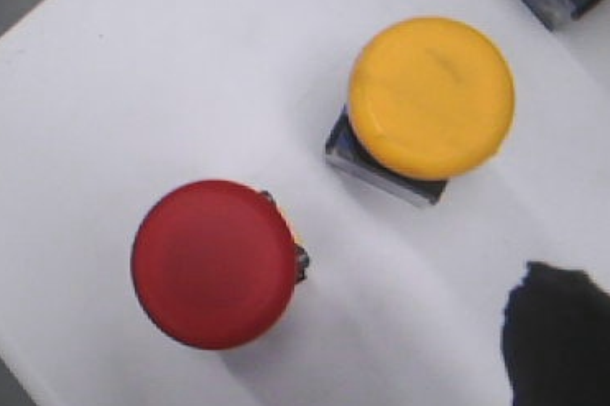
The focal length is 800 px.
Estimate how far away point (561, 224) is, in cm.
25.0
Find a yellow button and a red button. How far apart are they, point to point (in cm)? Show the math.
Yellow button: at (431, 84), depth ≈ 18.6 cm
Red button: at (216, 262), depth ≈ 18.2 cm
Offset across the image ≈ 6.4 cm
Depth offset = 18.6 - 18.2 = 0.4 cm
Distance = √(offset across the image² + depth offset²) = √(6.4² + 0.4²) = 6.4 cm
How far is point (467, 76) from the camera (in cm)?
18.6
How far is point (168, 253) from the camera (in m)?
0.183
